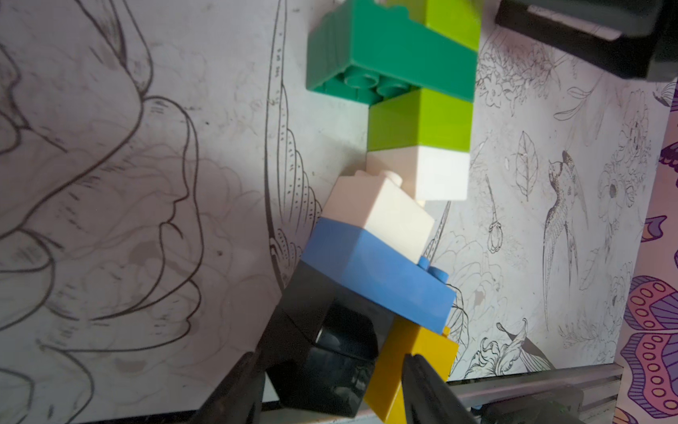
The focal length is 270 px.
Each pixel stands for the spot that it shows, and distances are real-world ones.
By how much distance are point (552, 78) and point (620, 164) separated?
208 millimetres

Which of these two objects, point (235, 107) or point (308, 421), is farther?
point (308, 421)

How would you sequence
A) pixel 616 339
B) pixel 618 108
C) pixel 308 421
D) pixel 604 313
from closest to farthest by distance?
pixel 308 421
pixel 618 108
pixel 604 313
pixel 616 339

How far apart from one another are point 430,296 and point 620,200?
0.395 m

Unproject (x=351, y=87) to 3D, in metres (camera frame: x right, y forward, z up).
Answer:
(0.005, 0.111, 0.047)

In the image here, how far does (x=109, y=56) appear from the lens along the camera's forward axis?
0.251ft

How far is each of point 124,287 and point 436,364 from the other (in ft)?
0.397

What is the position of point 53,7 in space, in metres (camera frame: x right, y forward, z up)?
(-0.075, 0.070, 0.050)

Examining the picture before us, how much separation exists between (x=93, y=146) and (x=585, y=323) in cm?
46.2

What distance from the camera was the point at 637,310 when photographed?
1.410 feet

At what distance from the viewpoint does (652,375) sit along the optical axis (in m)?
0.410

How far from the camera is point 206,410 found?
2.59 inches

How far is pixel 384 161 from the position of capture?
0.117 metres

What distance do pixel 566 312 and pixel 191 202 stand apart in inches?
14.34

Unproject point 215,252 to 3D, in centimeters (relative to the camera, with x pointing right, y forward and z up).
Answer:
(-4.5, 9.7, -1.4)

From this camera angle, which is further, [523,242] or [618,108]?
[618,108]

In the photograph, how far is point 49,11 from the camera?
0.228 feet

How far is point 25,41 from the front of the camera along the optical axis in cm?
6.8

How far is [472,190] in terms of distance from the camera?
17.5 centimetres

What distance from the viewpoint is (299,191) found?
11.1cm

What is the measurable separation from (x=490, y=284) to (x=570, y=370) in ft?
0.741

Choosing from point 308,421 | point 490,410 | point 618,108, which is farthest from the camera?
point 618,108
